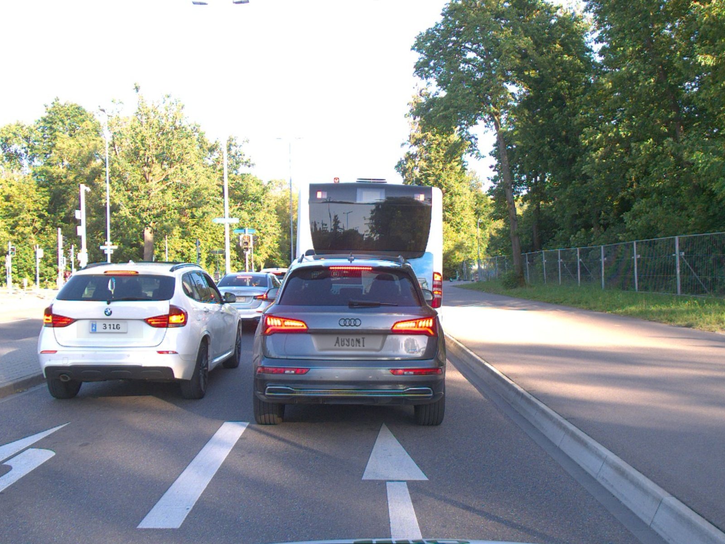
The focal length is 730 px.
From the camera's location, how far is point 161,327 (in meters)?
7.78

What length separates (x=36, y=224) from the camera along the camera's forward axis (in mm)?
80168

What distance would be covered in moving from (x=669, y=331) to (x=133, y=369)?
1045 cm

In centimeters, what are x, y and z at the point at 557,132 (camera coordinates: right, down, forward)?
(1081, -737, 4037)

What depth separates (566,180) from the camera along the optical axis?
39075mm

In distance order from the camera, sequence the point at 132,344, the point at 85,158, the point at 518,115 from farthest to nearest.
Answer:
the point at 85,158, the point at 518,115, the point at 132,344

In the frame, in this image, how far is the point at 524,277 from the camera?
152 feet

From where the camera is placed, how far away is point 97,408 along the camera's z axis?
8085mm

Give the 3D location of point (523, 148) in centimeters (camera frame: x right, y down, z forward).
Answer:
(967, -708, 4383)

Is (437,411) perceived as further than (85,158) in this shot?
No

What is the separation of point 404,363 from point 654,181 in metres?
24.5

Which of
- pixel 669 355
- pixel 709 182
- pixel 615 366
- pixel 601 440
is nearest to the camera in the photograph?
pixel 601 440

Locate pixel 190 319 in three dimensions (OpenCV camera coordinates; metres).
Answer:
(-1.90, 0.50, 8.12)

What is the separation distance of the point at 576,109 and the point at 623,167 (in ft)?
20.0

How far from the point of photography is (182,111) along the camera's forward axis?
69.2m

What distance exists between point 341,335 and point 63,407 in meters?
3.62

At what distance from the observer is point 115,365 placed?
7.70 m

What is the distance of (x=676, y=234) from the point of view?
25969 millimetres

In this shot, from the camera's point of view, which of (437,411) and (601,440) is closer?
(601,440)

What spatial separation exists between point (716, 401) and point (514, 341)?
20.6ft

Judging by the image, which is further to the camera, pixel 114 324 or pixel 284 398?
pixel 114 324

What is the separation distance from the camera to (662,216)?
24653mm

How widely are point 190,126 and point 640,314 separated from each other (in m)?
58.8
